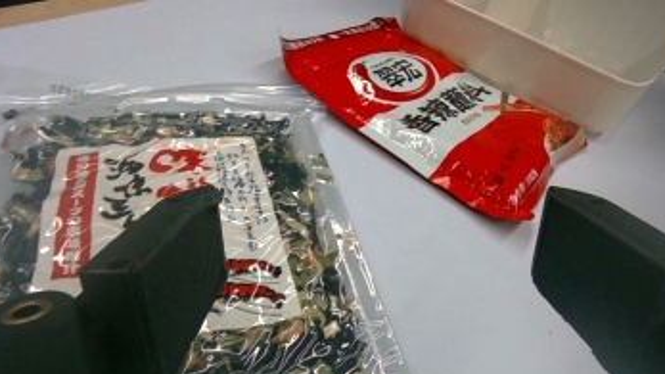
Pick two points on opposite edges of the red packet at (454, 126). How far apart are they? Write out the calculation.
Actual span ≈ 21.5 cm
Edge pixels: (305, 39), (546, 179)
Span in pixels = √((546 - 305)² + (179 - 39)²) = 279 px
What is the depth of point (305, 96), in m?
0.293
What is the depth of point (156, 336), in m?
0.071
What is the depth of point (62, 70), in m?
0.274
